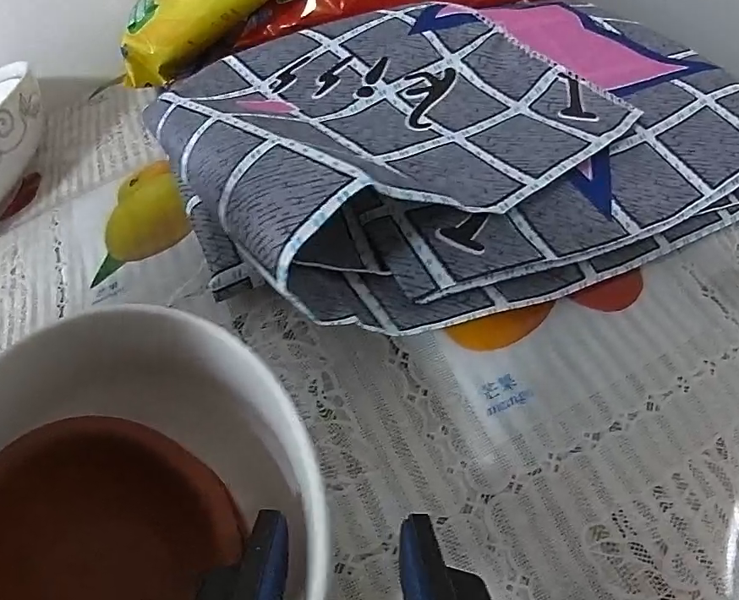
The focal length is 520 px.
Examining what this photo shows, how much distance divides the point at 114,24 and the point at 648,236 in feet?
1.369

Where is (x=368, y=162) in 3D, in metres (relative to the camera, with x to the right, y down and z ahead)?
(0.000, -0.044, 0.161)

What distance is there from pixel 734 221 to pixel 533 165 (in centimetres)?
10.2

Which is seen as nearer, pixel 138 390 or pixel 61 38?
pixel 138 390

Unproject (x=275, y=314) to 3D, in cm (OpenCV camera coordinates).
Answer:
(-3.4, 0.5, 18.6)

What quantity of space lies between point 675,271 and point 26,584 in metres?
0.231

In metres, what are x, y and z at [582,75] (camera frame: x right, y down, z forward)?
(0.096, -0.106, 0.210)

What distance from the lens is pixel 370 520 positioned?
0.455ft

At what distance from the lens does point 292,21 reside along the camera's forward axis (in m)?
0.307

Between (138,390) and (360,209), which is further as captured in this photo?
(360,209)

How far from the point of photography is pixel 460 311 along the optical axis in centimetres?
15.8

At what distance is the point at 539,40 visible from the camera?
0.734ft

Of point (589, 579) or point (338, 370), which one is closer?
point (589, 579)

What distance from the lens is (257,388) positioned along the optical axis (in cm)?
10.7

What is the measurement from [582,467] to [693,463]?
1.53 inches

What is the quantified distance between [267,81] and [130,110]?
0.161 meters

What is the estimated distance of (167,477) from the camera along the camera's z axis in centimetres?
10.6

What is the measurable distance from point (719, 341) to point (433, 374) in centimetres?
10.7

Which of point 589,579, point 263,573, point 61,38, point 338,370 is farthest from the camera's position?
point 61,38

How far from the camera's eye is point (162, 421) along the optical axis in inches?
4.92

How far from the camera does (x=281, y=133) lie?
162 mm

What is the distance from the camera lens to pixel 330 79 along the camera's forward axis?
221mm

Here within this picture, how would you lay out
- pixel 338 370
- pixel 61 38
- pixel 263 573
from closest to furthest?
pixel 263 573
pixel 338 370
pixel 61 38
